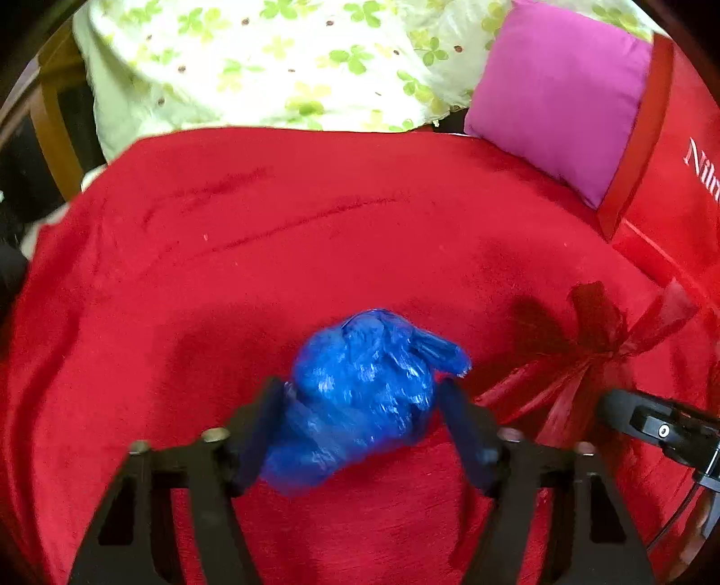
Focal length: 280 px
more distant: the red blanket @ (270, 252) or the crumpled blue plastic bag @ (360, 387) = the red blanket
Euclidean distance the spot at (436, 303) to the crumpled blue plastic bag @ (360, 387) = 10.1 centimeters
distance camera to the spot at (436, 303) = 18.0 centimeters
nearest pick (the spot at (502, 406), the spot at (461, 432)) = the spot at (461, 432)
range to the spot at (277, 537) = 9.8 centimeters
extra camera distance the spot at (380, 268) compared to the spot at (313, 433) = 10.6 centimeters
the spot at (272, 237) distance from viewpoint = 22.9 centimeters
